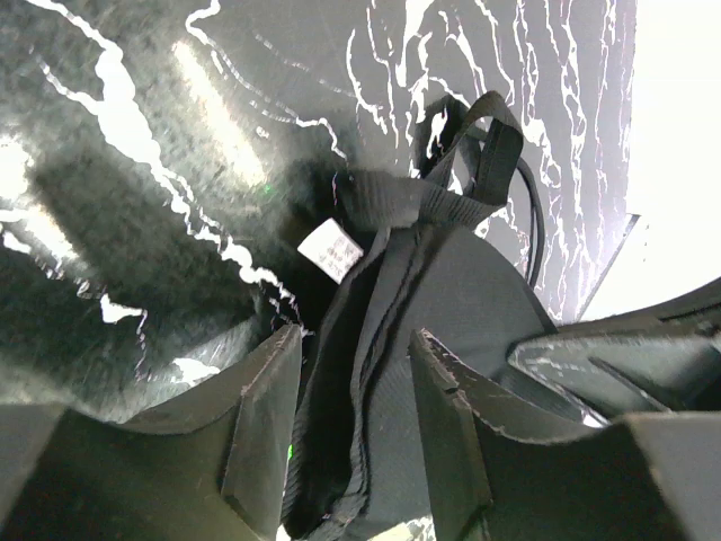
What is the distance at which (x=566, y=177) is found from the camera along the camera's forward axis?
0.332m

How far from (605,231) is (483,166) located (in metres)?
0.280

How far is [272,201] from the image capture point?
0.499ft

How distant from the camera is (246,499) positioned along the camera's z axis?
8.1cm

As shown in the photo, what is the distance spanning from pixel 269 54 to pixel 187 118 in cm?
3.5

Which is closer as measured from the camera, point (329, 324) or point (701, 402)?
point (329, 324)

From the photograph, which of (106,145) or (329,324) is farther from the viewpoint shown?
(329,324)

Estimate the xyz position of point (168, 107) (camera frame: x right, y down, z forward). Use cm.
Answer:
(-5.3, -4.6, 12.0)

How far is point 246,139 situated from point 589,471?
0.130 m

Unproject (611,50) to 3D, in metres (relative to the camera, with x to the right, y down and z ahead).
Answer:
(0.189, -0.170, 0.330)

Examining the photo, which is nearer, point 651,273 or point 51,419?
point 51,419

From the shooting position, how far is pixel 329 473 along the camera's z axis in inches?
6.39

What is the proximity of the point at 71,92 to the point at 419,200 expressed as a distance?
0.120m

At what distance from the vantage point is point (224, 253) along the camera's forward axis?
14.4 cm

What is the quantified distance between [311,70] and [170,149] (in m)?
0.057

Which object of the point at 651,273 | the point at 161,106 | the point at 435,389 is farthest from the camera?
the point at 651,273

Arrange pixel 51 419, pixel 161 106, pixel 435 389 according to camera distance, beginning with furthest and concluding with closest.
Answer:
pixel 161 106 → pixel 435 389 → pixel 51 419

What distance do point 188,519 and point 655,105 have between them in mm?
561

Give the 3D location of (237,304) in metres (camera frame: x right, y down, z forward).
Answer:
(-0.043, 0.011, 0.153)

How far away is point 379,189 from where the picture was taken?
0.539ft

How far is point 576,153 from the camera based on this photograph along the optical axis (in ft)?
1.095

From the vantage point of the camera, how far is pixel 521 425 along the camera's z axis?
6.6 centimetres

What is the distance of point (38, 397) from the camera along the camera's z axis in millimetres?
116
